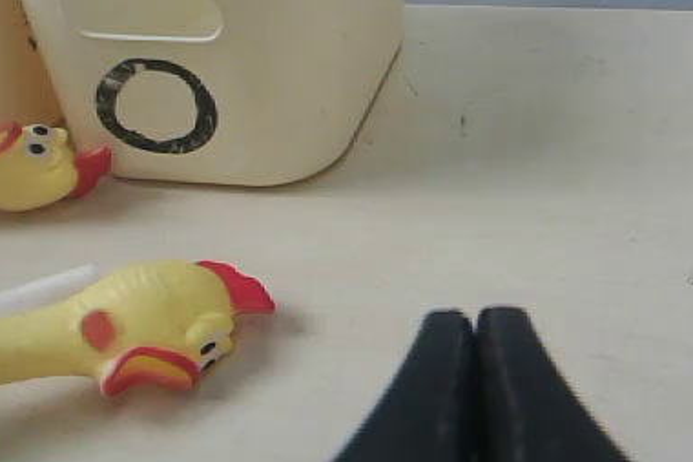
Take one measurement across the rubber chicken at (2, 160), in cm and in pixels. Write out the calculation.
Physical span ~ 4.2 cm
Endpoints: (2, 126), (2, 209)
Span in pixels = 209 - 126 = 83 px
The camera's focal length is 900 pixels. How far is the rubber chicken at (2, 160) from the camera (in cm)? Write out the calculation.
Depth = focal length * physical span / span in pixels = 900 * 4.2 / 83 = 45.5 cm
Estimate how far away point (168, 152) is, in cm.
47.5
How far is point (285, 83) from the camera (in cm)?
45.0
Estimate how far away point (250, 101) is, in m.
0.451
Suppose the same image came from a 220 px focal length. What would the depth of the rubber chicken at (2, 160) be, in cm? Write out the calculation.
Depth = focal length * physical span / span in pixels = 220 * 4.2 / 83 = 11.1 cm
